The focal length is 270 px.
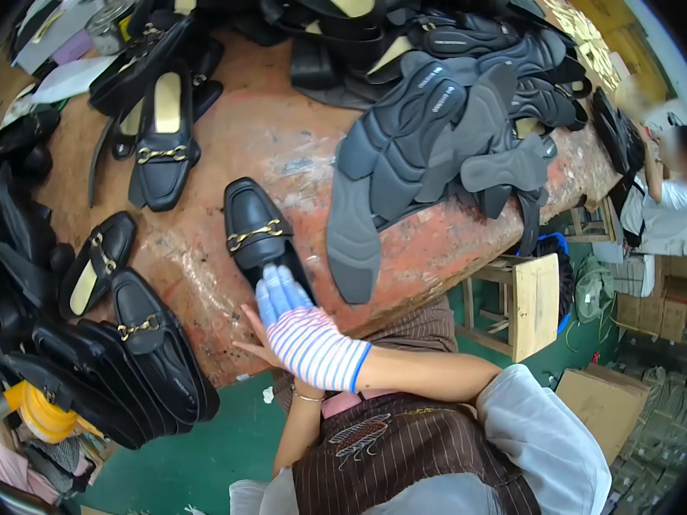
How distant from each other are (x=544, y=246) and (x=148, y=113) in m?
1.469

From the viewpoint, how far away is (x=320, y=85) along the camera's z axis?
34.3cm

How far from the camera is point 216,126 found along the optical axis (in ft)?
1.128

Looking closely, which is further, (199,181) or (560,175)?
(560,175)

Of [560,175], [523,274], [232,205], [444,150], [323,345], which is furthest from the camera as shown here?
[523,274]

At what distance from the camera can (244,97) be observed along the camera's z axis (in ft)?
1.139

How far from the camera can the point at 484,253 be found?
422 millimetres

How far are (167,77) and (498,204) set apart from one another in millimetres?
589

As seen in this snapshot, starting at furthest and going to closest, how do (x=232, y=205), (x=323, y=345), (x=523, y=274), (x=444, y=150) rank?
(x=523, y=274), (x=444, y=150), (x=232, y=205), (x=323, y=345)

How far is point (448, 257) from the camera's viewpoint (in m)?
0.407

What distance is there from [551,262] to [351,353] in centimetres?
82.5

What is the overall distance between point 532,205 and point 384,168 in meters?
0.324

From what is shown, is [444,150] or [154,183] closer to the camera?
[154,183]

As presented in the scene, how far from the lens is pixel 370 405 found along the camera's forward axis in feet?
1.142

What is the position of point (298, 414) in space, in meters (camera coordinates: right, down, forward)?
(-0.067, 0.243, 0.353)

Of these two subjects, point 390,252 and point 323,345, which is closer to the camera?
point 323,345

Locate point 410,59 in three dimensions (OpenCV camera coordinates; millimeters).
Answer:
(106, -306, 315)

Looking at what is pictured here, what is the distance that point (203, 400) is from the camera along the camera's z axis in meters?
0.300

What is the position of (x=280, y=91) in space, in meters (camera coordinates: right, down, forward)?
(-0.097, -0.267, 0.356)

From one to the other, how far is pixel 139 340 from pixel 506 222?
632 mm

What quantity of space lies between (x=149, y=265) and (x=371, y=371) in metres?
0.364

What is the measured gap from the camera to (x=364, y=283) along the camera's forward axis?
0.386 metres

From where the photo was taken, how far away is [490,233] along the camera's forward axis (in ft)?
1.380
